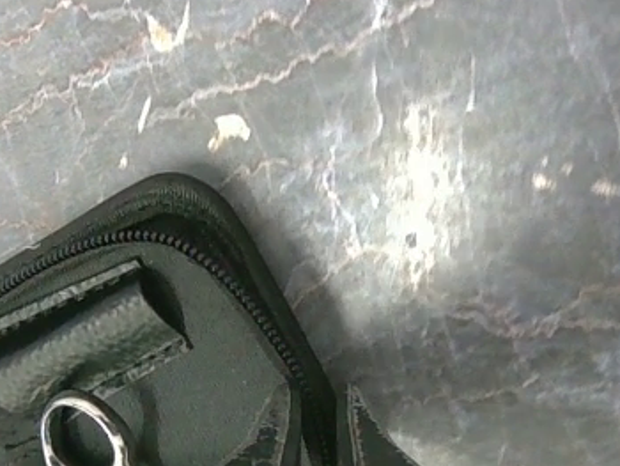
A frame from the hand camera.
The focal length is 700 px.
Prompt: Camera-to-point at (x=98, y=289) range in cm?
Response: 16.5 centimetres

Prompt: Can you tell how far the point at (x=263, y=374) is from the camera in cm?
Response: 15.4 centimetres

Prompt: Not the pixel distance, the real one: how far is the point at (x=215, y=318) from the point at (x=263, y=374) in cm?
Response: 1.7 centimetres

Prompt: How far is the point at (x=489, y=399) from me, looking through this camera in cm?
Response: 13.4 centimetres

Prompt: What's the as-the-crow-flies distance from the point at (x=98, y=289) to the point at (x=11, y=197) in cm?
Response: 4.2 centimetres

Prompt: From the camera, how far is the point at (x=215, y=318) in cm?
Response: 15.6 centimetres

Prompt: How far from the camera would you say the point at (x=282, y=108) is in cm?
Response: 14.2 centimetres

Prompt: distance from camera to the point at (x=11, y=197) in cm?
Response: 18.6 centimetres

